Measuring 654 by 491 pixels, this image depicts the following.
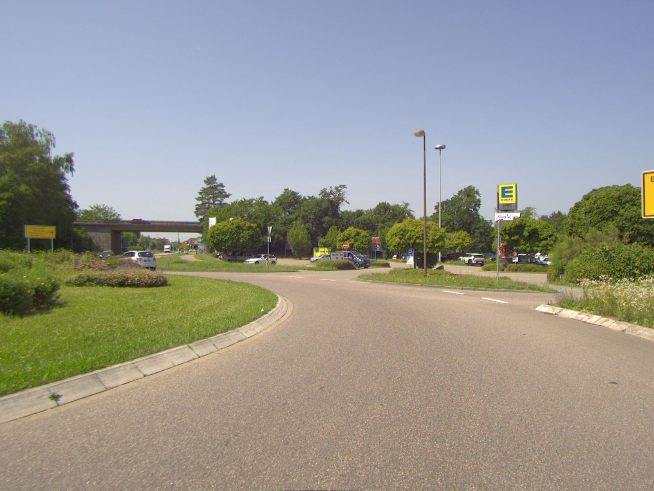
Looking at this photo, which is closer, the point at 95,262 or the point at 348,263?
the point at 95,262

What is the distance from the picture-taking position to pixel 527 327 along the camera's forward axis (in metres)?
8.04

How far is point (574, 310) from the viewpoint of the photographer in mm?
10485

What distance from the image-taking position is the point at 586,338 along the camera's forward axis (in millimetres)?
7164

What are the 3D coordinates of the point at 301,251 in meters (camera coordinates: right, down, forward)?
(-4.77, 0.96, 74.98)

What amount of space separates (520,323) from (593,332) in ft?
4.18

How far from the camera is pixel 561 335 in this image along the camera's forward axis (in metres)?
7.34

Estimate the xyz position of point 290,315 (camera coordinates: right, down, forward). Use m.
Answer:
(-0.82, 1.52, 9.09)

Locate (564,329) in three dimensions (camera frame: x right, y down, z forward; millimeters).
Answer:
(4591, 1554, 7874)

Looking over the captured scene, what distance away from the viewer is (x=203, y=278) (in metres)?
18.4

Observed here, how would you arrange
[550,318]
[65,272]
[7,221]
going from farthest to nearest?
[7,221]
[65,272]
[550,318]

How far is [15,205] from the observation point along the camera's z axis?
54.6 meters

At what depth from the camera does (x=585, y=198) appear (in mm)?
23911

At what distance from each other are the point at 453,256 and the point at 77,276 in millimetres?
52033

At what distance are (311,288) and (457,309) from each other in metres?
7.02

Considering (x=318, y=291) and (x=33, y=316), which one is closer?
(x=33, y=316)

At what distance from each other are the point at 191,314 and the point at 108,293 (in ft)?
11.7

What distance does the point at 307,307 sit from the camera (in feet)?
34.1

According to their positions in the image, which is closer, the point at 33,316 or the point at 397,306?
the point at 33,316

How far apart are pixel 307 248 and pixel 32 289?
221ft

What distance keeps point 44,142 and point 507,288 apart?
255 feet

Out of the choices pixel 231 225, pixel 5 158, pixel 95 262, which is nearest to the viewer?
pixel 95 262

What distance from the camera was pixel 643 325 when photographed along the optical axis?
8158 millimetres
